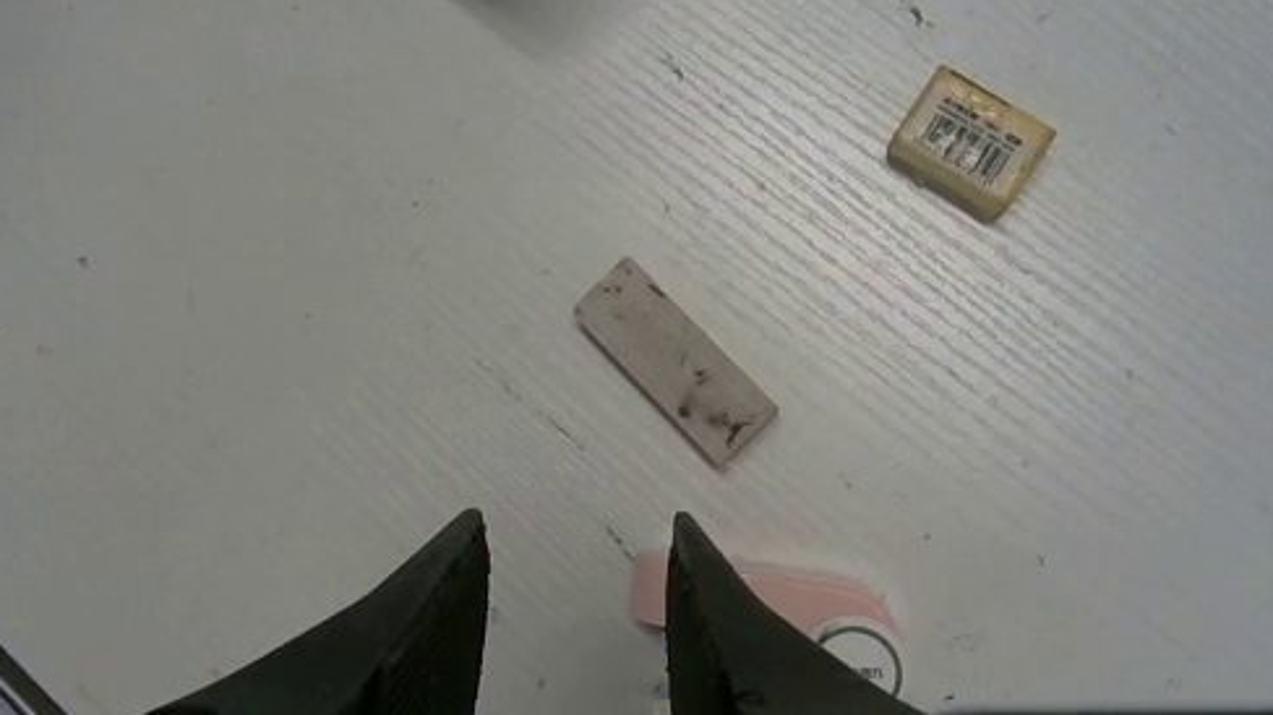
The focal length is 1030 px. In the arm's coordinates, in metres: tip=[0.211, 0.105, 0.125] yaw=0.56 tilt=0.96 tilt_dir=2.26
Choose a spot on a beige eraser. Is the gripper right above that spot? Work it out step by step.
Beige eraser: pixel (963, 144)
Spot straight below the gripper: (669, 513)
Offset right in the image ≈ 0.071 m
Offset up in the image ≈ 0.088 m
Image right, in the arm's axes = (cos(yaw), sin(yaw)) = (cos(0.56), sin(0.56)) = (0.847, 0.531)
Image up, in the arm's axes = (-sin(yaw), cos(yaw)) = (-0.531, 0.847)
Move = offset right × image right + offset up × image up = 0.071 × (0.847, 0.531) + 0.088 × (-0.531, 0.847) = (0.013, 0.112) m
Goal = tip + move = (0.211, 0.105) + (0.013, 0.112) = (0.224, 0.217) m
Length of the move = √(0.013² + 0.112²) = 0.113 m
Lined up (within 0.02 m)? 0.113 ≥ 0.02, so no
